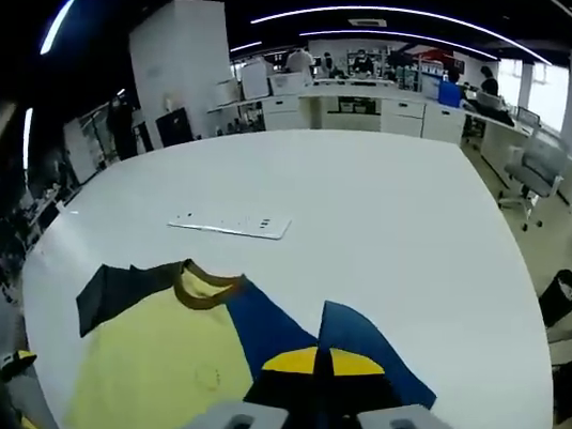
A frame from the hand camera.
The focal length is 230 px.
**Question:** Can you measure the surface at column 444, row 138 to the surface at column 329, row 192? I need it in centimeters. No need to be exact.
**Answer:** That's roughly 192 centimeters.

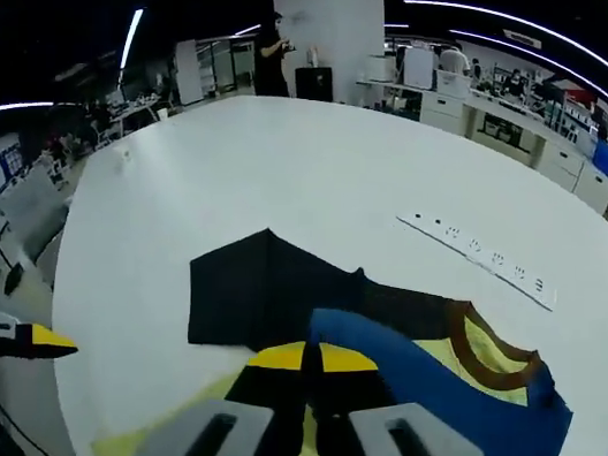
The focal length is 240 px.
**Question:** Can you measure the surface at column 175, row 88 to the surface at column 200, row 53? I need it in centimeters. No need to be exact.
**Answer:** That's roughly 109 centimeters.

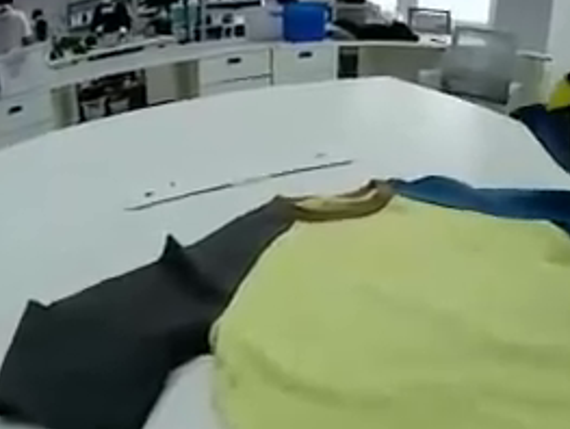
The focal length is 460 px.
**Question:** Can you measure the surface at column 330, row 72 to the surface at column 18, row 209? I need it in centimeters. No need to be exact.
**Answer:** That's roughly 221 centimeters.

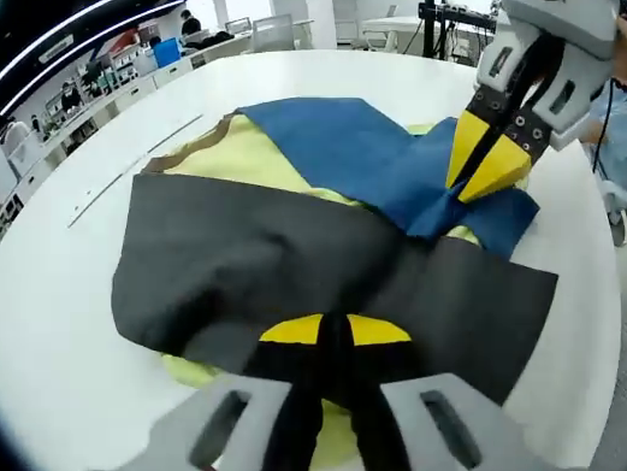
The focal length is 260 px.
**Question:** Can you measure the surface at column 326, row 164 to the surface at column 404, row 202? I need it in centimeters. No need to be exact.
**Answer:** That's roughly 8 centimeters.

